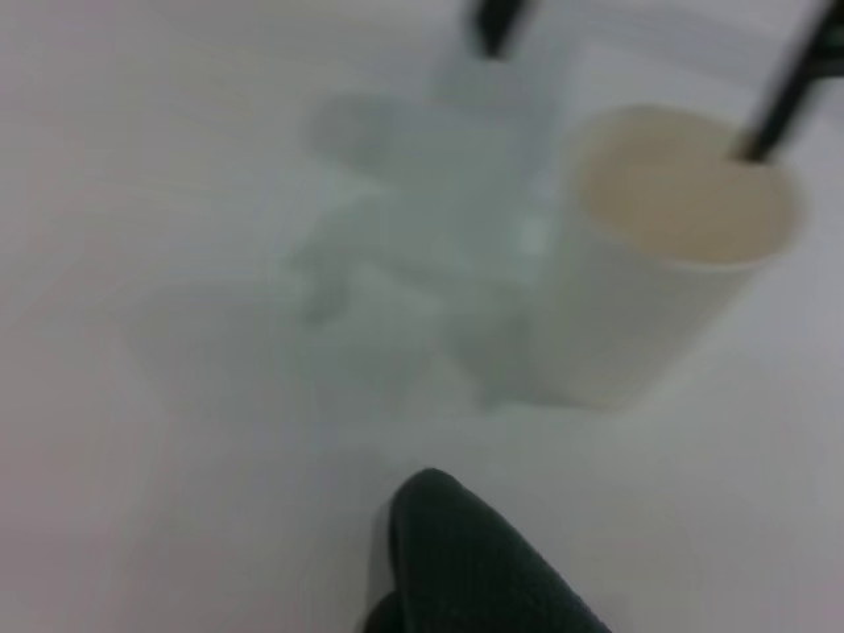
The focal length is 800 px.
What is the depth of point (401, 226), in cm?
32.1
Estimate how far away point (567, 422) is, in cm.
27.0
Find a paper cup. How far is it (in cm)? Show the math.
Location: (669, 224)
Endpoints: (633, 402), (701, 117)
Span in the image = sqrt((701 - 633)^2 + (402 - 117)^2) = 293 px
Real span: about 9.4 cm
Distance from the camera = focal length * real span / span in the image = 800 * 9.4 / 293 = 25.7 cm
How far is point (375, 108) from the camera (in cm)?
36.9
